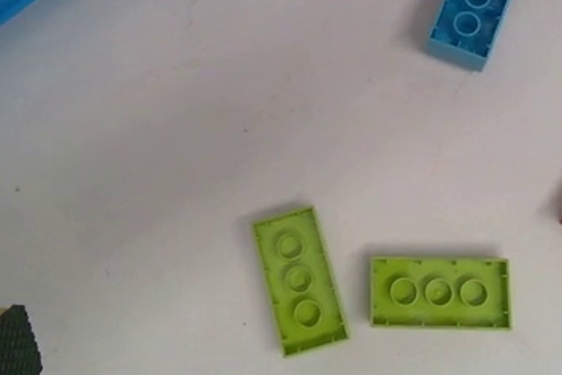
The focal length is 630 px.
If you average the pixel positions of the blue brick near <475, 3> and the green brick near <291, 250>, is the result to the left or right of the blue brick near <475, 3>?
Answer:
left
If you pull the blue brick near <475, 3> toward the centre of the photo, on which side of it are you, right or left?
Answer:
left
